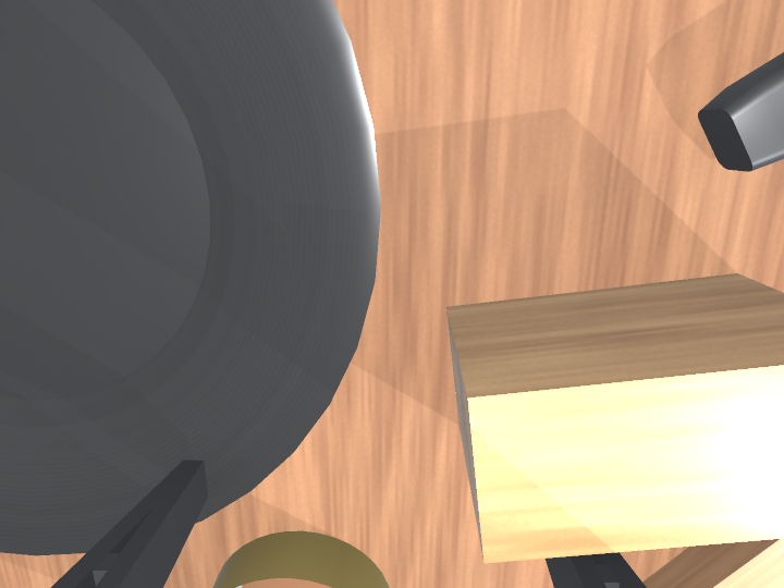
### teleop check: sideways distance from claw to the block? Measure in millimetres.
Right: 40 millimeters

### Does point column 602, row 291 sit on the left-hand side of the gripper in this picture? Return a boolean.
False

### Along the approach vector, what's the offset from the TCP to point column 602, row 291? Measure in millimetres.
14 millimeters

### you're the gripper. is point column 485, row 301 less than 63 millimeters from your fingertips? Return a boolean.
True

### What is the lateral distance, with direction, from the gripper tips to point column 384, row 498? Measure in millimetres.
Right: 3 millimeters

